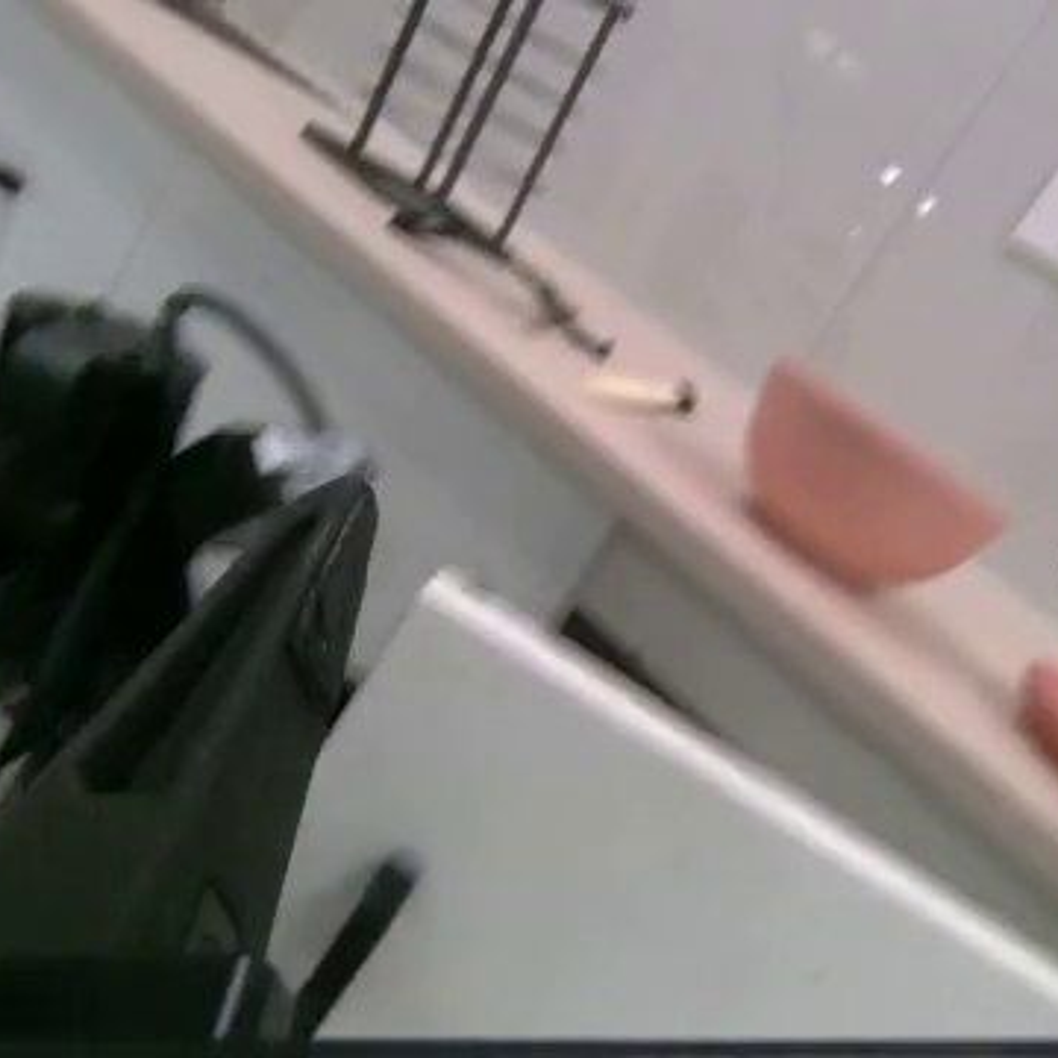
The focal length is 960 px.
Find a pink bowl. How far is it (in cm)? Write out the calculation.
Location: (859, 501)
Opposite edges: (751, 425), (950, 566)
Size in the image = √((950 − 751)² + (566 − 425)²) = 244 px
Actual size ≈ 11.8 cm
Distance = focal length × actual size / size in the image = 960 × 11.8 / 244 = 46.4 cm
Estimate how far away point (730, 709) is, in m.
0.40
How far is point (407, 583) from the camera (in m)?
0.49
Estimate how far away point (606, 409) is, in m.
0.50
